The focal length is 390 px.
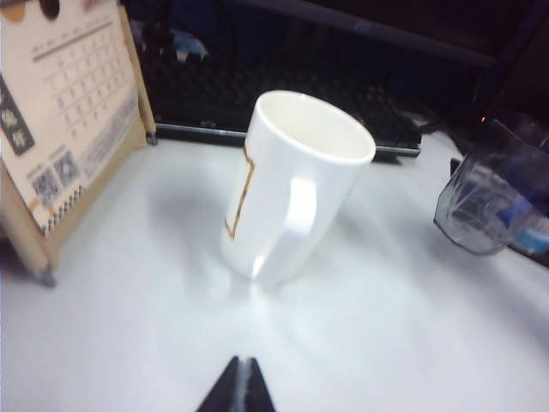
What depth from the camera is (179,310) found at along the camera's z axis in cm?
25.3

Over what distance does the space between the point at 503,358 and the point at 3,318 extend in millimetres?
357

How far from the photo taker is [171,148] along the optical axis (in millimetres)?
390

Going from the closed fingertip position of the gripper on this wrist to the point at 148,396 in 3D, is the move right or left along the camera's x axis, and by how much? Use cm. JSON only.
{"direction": "left", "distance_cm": 6.1}

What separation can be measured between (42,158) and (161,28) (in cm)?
32.2

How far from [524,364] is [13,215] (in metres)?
0.38

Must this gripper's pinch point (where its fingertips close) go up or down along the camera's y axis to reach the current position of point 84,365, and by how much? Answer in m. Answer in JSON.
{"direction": "down", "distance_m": 0.046}

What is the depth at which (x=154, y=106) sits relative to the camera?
38.1 cm

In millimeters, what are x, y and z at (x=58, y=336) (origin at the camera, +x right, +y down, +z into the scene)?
(-122, 71, 215)

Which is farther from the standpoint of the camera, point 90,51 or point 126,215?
point 126,215

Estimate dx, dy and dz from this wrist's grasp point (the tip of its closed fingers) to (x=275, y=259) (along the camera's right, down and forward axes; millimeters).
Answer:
(6, -6, 143)

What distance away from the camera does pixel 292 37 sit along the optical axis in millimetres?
553

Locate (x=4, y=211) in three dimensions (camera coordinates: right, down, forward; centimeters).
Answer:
(-14.0, 0.2, 19.7)

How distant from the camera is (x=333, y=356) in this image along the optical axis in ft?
0.87

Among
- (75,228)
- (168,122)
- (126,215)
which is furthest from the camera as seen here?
(168,122)

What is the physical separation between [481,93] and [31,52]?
2.240 ft

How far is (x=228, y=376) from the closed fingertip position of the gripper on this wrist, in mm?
6

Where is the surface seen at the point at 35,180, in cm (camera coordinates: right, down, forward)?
(-13.7, -1.5, 21.7)

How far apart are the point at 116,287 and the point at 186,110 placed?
0.683 feet

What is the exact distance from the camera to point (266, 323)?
269 mm

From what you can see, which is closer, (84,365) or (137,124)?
(84,365)

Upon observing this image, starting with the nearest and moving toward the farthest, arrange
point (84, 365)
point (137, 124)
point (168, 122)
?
1. point (84, 365)
2. point (137, 124)
3. point (168, 122)

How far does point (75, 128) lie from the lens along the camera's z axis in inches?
9.91

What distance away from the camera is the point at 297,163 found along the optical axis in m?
0.22

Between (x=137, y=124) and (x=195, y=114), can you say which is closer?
(x=137, y=124)

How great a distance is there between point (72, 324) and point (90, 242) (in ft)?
0.21

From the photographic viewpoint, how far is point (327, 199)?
9.55 inches
